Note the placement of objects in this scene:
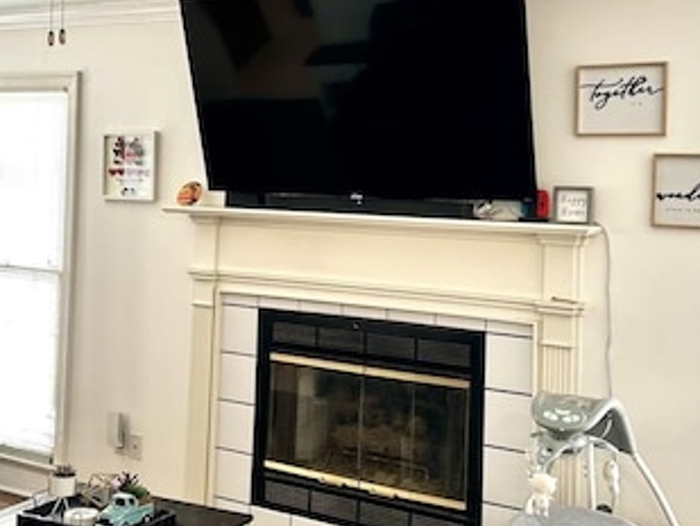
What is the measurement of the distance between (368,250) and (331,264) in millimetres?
177

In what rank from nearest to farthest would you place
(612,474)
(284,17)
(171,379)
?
(612,474) → (284,17) → (171,379)

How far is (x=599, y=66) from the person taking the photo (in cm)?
367

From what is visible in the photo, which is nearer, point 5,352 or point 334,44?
point 334,44

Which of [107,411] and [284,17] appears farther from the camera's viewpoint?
[107,411]

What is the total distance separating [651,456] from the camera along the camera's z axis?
3646 millimetres

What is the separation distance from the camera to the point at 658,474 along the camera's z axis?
3.64m

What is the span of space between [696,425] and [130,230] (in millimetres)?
2632

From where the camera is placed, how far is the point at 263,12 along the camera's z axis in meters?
3.95

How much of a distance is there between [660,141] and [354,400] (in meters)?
1.63

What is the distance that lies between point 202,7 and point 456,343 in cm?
172

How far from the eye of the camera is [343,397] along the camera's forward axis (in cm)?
430

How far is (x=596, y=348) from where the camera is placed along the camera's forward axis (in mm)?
3737

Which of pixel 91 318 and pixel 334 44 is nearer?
pixel 334 44

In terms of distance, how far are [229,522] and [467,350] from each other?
123 cm

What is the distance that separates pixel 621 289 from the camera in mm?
3678

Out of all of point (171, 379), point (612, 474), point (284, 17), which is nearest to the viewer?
point (612, 474)

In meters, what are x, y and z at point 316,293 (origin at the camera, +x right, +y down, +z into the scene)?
(-0.15, 0.13, 4.24)

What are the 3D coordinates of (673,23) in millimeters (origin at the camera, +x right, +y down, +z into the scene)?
(1131, -840, 3538)

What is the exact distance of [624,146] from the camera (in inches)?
144

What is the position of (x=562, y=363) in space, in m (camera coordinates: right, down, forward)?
(0.78, 0.36, 3.77)

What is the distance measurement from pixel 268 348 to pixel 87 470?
1.26 meters

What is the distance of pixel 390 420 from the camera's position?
421cm
